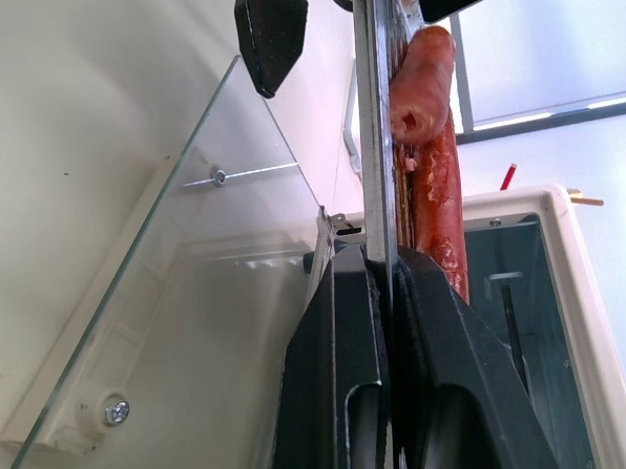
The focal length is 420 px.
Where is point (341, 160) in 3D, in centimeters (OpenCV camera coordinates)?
(3.1, -8.0, 44.5)

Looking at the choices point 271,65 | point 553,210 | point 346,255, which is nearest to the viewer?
point 346,255

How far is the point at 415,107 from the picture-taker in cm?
10.8

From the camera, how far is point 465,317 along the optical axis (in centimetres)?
6.5

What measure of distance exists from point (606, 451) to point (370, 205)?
0.534 ft

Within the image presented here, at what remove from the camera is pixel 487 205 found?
26.7 centimetres

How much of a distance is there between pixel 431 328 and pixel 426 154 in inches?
2.59

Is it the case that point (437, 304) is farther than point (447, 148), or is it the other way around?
point (447, 148)

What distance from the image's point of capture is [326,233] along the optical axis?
0.302 meters

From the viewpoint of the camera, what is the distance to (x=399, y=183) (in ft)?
0.338

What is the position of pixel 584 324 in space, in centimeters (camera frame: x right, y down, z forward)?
(12.6, 4.2, 19.1)

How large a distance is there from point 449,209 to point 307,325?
0.061 m

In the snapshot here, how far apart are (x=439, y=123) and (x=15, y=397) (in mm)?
137

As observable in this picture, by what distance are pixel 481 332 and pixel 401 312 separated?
13mm

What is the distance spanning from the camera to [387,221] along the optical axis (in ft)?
0.256

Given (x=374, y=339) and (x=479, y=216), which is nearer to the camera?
(x=374, y=339)

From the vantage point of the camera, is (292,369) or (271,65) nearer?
(292,369)

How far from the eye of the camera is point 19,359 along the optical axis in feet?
0.376

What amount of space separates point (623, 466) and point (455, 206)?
0.433ft

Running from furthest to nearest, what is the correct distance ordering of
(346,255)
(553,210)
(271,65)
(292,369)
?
(553,210) → (271,65) → (346,255) → (292,369)

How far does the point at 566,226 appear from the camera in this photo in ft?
0.744

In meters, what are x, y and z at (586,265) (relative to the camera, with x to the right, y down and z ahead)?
(0.139, 0.016, 0.209)

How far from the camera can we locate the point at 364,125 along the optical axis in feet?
0.272
